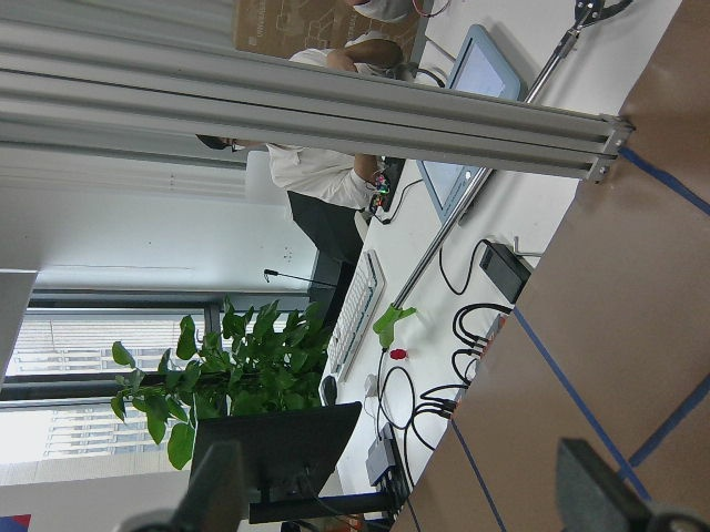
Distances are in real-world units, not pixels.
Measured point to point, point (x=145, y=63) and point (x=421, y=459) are 91.7 centimetres apart.
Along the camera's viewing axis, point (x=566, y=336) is 59.5 centimetres out.
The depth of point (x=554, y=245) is 61.6 centimetres.
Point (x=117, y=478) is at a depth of 243.6 centimetres.
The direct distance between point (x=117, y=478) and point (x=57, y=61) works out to 255.5 centimetres.
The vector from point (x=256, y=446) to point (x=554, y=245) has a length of 69.1 centimetres.
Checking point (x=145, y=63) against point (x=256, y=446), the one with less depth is point (x=145, y=63).
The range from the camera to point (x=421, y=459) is 105.4 centimetres.
